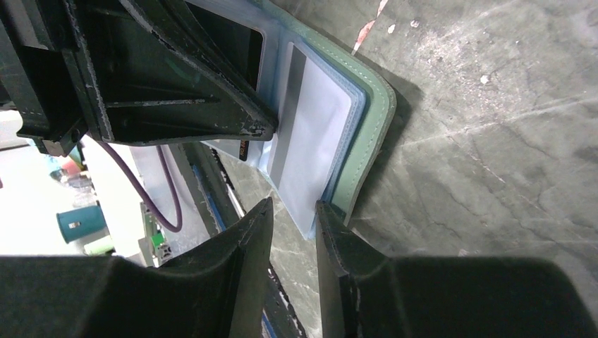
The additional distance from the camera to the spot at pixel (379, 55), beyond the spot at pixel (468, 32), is 26 mm.
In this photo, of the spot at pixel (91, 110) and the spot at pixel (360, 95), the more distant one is the spot at pixel (91, 110).
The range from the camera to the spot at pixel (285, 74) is 152 mm.
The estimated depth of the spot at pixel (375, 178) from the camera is 130 mm.
